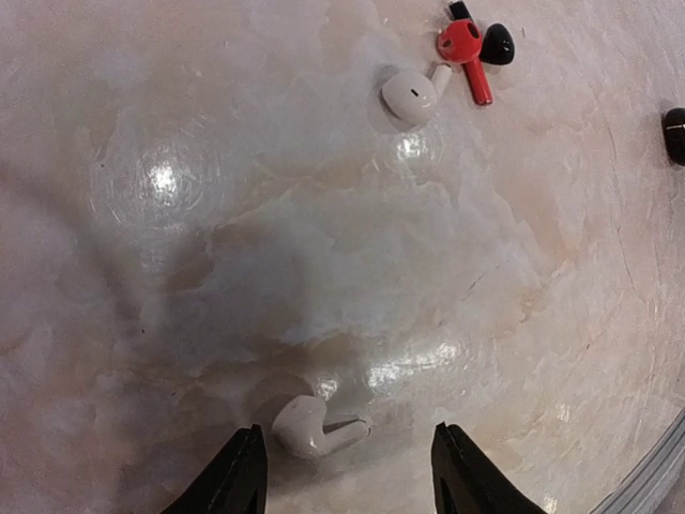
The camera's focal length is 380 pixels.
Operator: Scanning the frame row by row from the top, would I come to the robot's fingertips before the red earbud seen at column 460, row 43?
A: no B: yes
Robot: A
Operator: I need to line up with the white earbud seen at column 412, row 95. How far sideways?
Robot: right: 0.7 inches
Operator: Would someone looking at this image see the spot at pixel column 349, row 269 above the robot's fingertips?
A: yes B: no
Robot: A
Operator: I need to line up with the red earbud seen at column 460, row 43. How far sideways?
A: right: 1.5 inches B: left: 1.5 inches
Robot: A
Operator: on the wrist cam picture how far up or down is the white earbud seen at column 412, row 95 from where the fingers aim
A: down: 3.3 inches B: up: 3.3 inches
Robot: B
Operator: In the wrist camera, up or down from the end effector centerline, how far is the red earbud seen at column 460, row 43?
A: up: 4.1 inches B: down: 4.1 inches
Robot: A
